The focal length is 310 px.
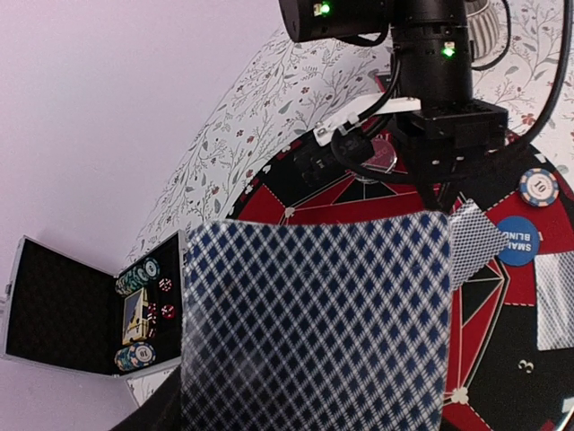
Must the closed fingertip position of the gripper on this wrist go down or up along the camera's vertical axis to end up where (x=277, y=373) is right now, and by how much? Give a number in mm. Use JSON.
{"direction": "up", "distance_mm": 18}

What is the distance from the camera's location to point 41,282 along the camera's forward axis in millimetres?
380

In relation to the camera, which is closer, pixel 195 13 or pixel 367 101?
pixel 367 101

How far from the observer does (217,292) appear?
6.9 centimetres

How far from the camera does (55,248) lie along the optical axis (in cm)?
48.5

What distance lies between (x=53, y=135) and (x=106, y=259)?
0.283 metres

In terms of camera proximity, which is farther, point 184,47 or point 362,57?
point 184,47

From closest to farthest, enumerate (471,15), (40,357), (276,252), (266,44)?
1. (276,252)
2. (471,15)
3. (40,357)
4. (266,44)

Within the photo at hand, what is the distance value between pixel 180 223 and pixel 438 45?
1.600 feet

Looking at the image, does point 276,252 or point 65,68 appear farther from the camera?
point 65,68

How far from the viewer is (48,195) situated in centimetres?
45.4

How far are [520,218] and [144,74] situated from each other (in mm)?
631

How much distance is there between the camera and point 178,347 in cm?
38.2

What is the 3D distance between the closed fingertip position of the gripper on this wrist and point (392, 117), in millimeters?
168

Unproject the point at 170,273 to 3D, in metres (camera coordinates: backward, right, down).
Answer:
(-0.467, -0.185, 0.100)

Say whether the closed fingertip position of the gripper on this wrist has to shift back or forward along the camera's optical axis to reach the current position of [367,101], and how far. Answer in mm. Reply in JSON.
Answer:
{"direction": "forward", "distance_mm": 92}

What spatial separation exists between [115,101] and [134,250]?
309 millimetres

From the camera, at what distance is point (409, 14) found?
0.502 feet

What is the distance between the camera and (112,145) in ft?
1.694

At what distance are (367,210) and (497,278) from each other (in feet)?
0.523

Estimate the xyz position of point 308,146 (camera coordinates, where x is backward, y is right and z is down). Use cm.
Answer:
(-20.1, 1.6, -4.3)

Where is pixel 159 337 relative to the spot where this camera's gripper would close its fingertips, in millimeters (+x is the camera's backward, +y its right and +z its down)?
(-327, -195, 142)

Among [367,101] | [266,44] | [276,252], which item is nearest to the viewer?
[276,252]

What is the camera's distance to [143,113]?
0.538 m

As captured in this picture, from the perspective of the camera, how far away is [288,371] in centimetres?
5.8

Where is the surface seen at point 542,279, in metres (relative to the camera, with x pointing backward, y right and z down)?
(-0.199, 0.227, 0.060)

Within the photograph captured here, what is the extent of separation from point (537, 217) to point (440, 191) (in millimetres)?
112
